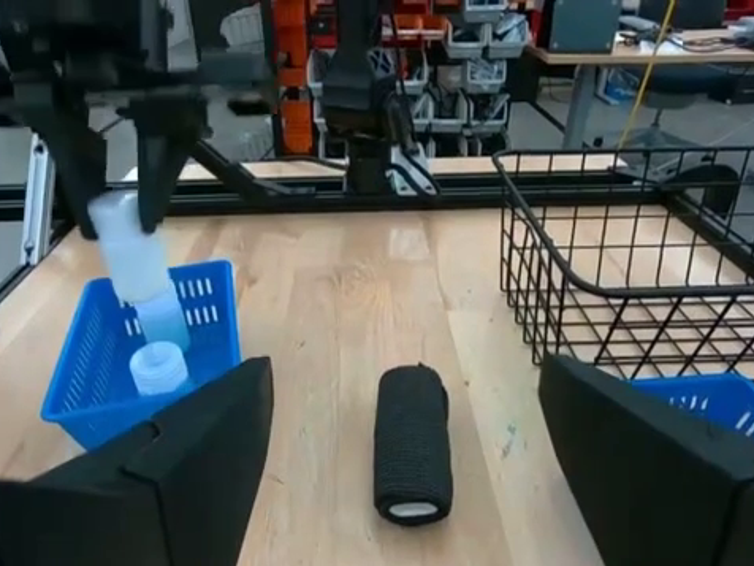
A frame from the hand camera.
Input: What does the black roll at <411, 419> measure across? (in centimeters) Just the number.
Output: 4.3
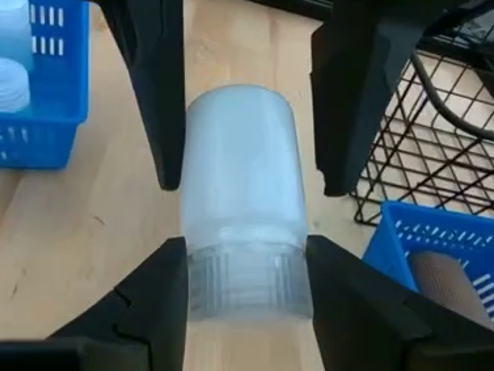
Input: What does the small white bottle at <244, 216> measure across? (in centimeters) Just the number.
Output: 3.1
